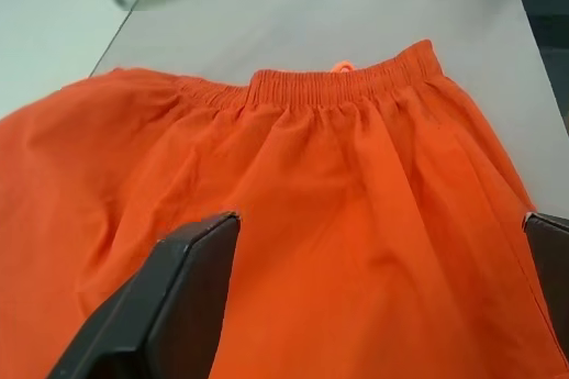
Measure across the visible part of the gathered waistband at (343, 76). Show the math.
Real size ≈ 15.6 cm
Opposite edges: (198, 99), (438, 62)
Apparent size = √((438 − 198)² + (99 − 62)²) = 243 px
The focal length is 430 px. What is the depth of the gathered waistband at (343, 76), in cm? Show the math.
Distance = focal length × real size ÷ apparent size = 430 × 15.6 ÷ 243 = 27.6 cm
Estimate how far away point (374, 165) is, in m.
0.226
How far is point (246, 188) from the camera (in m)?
0.224
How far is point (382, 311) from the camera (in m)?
0.187
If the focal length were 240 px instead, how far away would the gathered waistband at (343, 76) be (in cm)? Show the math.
Distance = focal length × real size ÷ apparent size = 240 × 15.6 ÷ 243 = 15.4 cm
